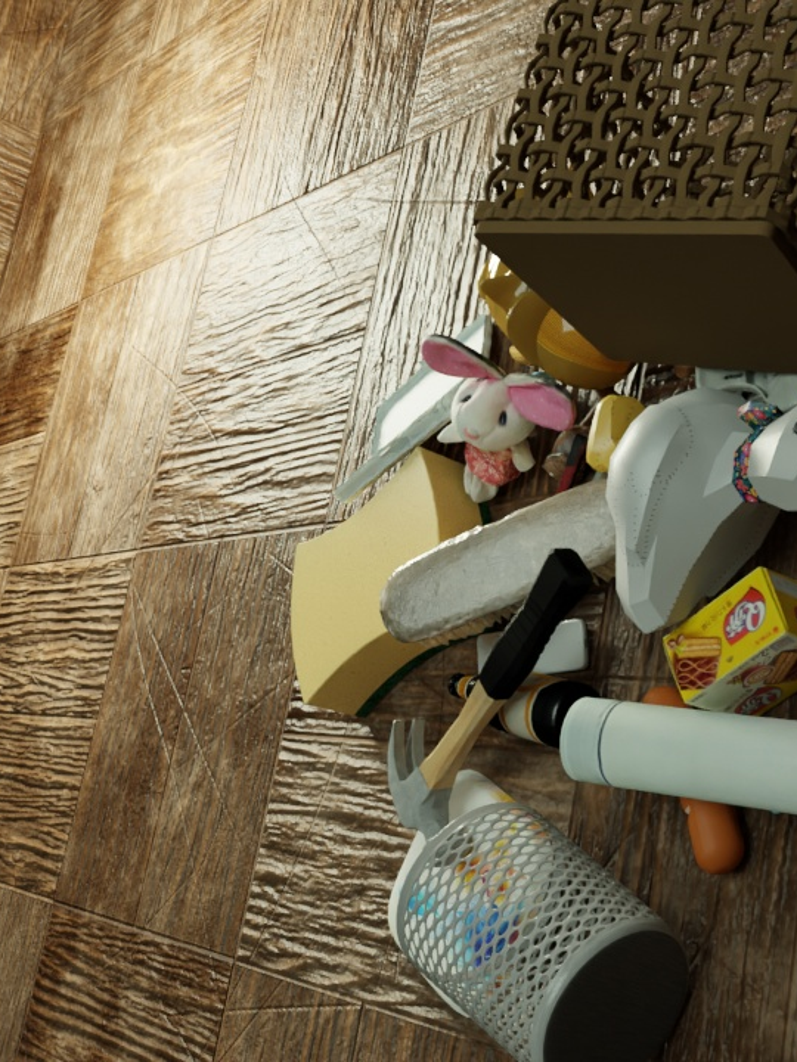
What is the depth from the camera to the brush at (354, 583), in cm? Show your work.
Opposite edges: (294, 666), (480, 513)
Actual span parallel to the image plane ≈ 24.9 cm
Span in the image = sqrt((480 - 294)^2 + (666 - 513)^2) = 241 px
Focal length ≈ 1350 px
Distance = focal length * actual span / span in the image = 1350 * 24.9 / 241 = 139.5 cm
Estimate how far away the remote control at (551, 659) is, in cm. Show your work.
Opposite edges: (476, 659), (588, 643)
Actual span parallel to the image plane ≈ 10.5 cm
Span in the image = sqrt((588 - 476)^2 + (659 - 643)^2) = 113 px
Distance = focal length * actual span / span in the image = 1350 * 10.5 / 113 = 125.4 cm
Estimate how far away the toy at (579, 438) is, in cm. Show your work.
Opposite edges: (549, 477), (632, 403)
Actual span parallel to the image plane ≈ 10.4 cm
Span in the image = sqrt((632 - 549)^2 + (477 - 403)^2) = 111 px
Distance = focal length * actual span / span in the image = 1350 * 10.4 / 111 = 126.5 cm
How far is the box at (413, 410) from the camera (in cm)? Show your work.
Opposite edges: (492, 335), (334, 494)
Actual span parallel to the image plane ≈ 24.1 cm
Span in the image = sqrt((492 - 334)^2 + (494 - 335)^2) = 224 px
Distance = focal length * actual span / span in the image = 1350 * 24.1 / 224 = 145.2 cm
